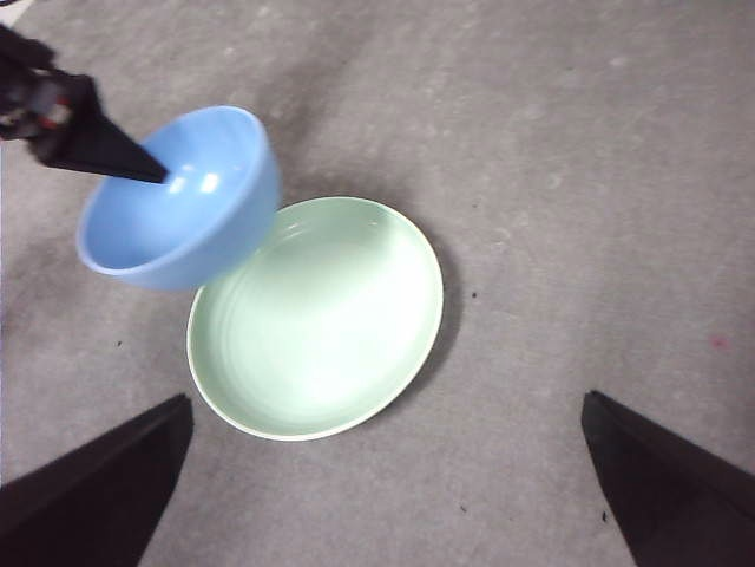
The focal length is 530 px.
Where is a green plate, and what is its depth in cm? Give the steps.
Pixel: (319, 330)
Endpoints: (224, 417), (415, 226)
Apparent size = sqrt((415 - 224)^2 + (417 - 226)^2) = 270 px
Real size ≈ 19.5 cm
Distance = focal length * real size / apparent size = 530 * 19.5 / 270 = 38.3 cm
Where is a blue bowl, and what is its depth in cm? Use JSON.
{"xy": [169, 235], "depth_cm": 38.8}
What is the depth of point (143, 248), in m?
0.373
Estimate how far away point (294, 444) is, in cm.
37.6
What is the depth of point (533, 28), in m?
0.514
